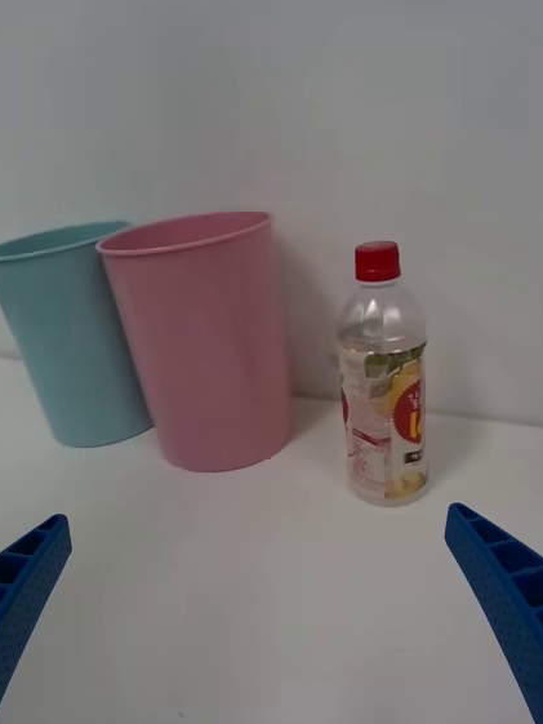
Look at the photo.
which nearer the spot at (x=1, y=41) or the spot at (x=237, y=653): the spot at (x=237, y=653)
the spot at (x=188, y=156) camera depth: 546 millimeters
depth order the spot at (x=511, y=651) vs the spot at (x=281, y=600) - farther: the spot at (x=281, y=600)
